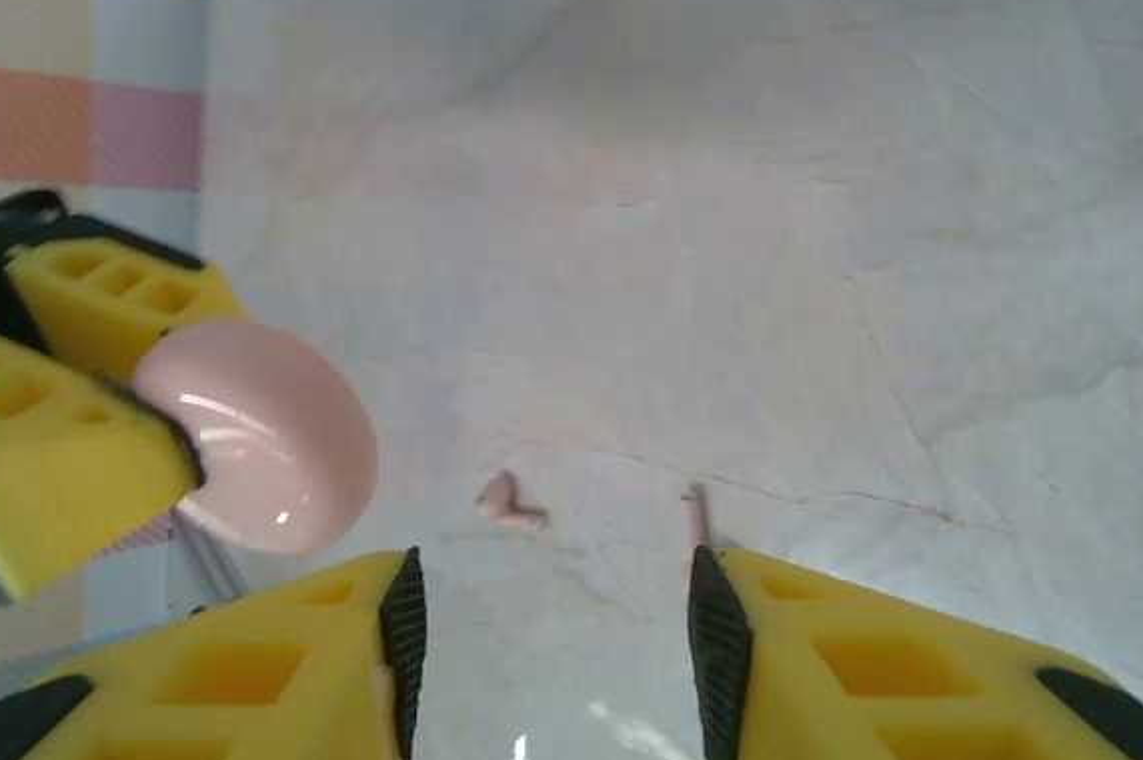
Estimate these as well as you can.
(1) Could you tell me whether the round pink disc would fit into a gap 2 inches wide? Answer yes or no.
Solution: Yes.
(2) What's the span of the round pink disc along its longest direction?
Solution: 1.8 inches.
